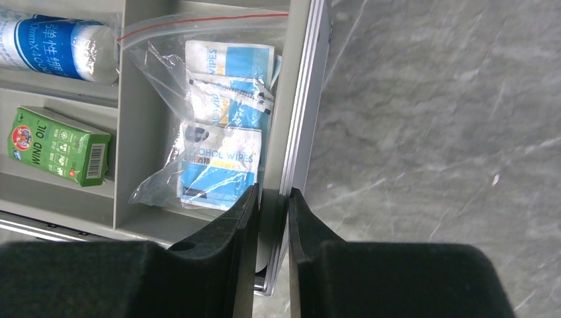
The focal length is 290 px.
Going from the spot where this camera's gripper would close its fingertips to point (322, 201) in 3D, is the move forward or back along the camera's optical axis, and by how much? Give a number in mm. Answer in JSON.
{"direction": "forward", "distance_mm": 101}

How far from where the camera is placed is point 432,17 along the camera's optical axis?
0.213 meters

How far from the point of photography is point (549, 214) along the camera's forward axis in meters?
0.221

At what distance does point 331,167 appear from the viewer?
0.244 m

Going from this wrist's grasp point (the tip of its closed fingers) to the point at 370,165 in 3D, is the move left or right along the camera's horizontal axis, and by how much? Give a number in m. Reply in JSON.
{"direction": "right", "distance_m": 0.076}

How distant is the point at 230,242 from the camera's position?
7.7 cm

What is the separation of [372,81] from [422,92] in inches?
1.53

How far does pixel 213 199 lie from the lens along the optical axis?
16.6 cm

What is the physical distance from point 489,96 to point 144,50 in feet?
0.783

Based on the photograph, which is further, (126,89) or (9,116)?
(9,116)

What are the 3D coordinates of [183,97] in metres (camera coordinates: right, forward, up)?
(-0.057, 0.160, 0.034)

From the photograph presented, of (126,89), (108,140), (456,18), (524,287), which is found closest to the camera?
(126,89)

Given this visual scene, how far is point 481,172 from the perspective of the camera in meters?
0.224

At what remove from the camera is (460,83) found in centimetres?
21.7

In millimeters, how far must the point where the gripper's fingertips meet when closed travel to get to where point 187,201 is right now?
56

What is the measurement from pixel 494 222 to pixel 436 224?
0.043 meters

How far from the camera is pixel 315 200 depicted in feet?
0.824

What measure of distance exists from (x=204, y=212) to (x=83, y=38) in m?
0.116

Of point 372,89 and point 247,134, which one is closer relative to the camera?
point 247,134

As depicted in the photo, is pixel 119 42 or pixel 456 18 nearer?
pixel 119 42

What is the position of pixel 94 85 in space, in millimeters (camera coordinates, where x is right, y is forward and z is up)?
(-117, 174, 44)

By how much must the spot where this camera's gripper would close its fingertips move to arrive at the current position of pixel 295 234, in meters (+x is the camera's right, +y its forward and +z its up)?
(0.009, -0.064, -0.004)

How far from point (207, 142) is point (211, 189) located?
2.8cm

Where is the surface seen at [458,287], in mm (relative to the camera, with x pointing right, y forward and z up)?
(18, 30, -14)

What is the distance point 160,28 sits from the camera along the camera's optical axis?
6.14 inches

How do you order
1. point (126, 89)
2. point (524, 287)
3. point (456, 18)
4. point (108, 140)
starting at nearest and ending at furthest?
point (126, 89) < point (108, 140) < point (456, 18) < point (524, 287)

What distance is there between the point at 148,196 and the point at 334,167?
14.4cm
